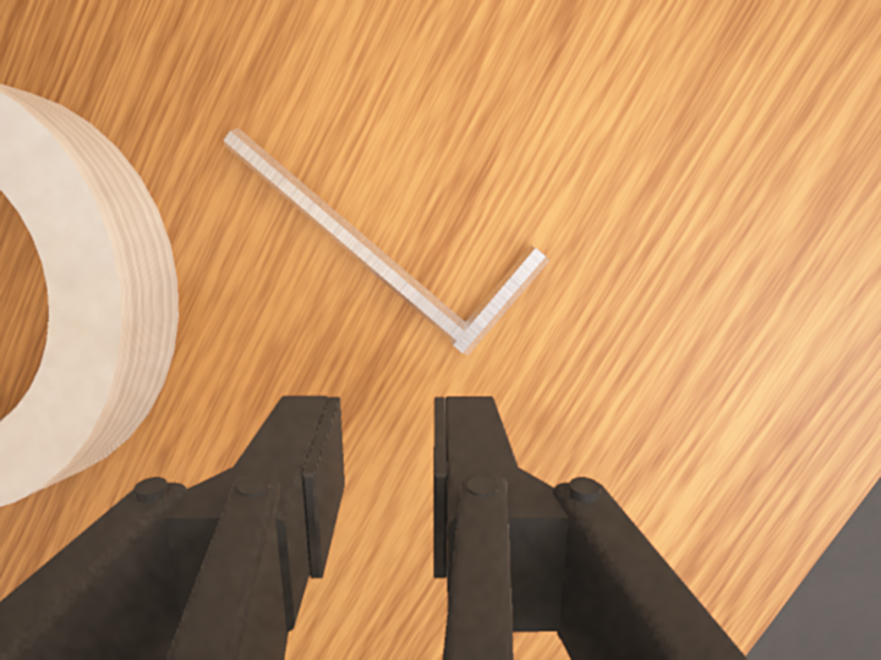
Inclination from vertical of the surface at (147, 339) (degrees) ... 0
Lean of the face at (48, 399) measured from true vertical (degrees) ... 90
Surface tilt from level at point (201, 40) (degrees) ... 0
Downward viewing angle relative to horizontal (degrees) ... 78
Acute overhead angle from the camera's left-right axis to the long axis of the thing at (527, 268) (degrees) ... 40
